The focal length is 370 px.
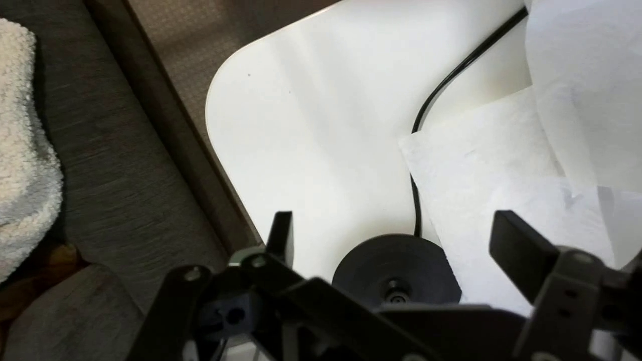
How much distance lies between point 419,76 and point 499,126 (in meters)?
0.091

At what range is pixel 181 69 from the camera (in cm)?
110.5

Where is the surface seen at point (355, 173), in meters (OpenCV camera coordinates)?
(0.034, -0.009, 0.389)

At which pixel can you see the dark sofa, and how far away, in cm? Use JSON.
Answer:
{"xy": [120, 145], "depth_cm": 76.8}

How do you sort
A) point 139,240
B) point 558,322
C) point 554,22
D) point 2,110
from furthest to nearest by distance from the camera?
point 139,240 → point 2,110 → point 554,22 → point 558,322

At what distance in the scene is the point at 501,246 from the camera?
0.152 metres

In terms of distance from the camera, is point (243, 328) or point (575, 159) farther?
point (575, 159)

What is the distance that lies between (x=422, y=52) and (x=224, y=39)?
86.9 cm

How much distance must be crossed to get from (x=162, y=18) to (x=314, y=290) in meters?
1.172

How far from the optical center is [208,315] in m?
0.106

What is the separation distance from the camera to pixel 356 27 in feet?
1.084

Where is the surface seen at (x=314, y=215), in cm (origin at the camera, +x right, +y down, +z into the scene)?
(-1.0, 3.7, 41.3)

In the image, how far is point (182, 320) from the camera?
9.0 centimetres

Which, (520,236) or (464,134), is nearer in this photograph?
(520,236)

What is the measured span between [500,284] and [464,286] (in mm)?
39

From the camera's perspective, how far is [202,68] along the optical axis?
1098mm

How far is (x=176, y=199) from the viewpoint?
85.7 cm

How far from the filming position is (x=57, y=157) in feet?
2.424
